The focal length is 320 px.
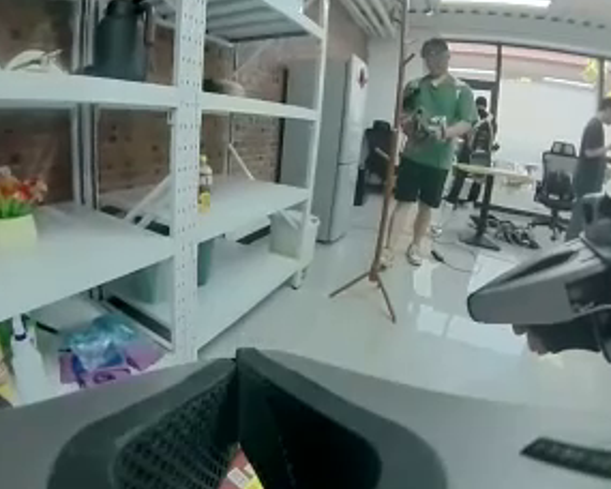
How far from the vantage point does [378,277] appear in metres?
1.84

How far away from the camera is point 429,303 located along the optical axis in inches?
78.84

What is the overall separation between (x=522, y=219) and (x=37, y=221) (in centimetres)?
537.9

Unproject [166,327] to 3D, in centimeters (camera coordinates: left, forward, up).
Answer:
(51.9, 115.6, -32.9)

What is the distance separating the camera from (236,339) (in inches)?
56.84

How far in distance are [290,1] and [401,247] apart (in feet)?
7.15

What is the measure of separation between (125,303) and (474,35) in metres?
5.52

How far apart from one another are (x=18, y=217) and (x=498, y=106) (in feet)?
18.85

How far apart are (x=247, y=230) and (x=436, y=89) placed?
1.75 meters

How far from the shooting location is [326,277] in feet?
7.09

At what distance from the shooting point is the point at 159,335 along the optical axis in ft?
3.80

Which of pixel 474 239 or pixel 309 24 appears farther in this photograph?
pixel 474 239

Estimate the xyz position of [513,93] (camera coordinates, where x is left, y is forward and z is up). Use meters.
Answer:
(-3.252, 4.387, 2.155)

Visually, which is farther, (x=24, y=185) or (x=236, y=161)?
(x=236, y=161)

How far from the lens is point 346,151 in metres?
2.47

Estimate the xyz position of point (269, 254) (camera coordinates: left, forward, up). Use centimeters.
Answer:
(21.6, 195.2, -6.0)

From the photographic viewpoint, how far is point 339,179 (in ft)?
8.25

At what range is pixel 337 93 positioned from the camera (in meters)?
2.28

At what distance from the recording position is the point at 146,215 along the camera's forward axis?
0.98 m

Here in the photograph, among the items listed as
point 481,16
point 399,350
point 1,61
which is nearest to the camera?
point 1,61

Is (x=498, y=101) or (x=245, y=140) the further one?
(x=498, y=101)

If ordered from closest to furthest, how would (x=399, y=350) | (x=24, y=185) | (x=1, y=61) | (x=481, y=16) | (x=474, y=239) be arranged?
(x=24, y=185)
(x=1, y=61)
(x=399, y=350)
(x=474, y=239)
(x=481, y=16)

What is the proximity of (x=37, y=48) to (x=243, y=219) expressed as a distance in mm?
1024
